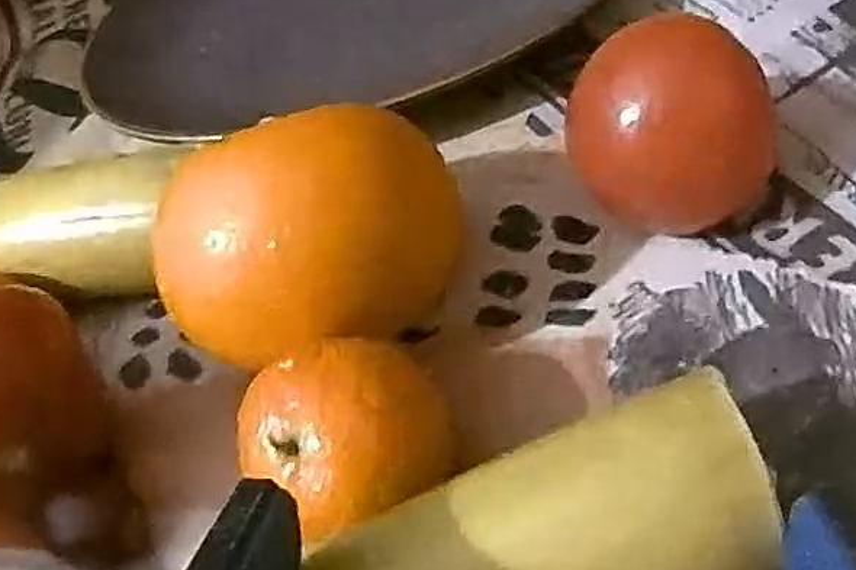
Which is horizontally closer to the image's right edge, the small mandarin at pixel 344,430 or the tomato at pixel 671,119?
=> the tomato
Reading the scene left to right like a line of text, which comes first, the small mandarin at pixel 344,430 or the dark red apple?
=> the dark red apple
If this photo were rotated 90 degrees clockwise, would the dark red apple be above or below the tomato at pixel 671,119?
=> above
Looking from the bottom of the picture upward, is the tomato at pixel 671,119 seen earlier than the dark red apple?
=> no
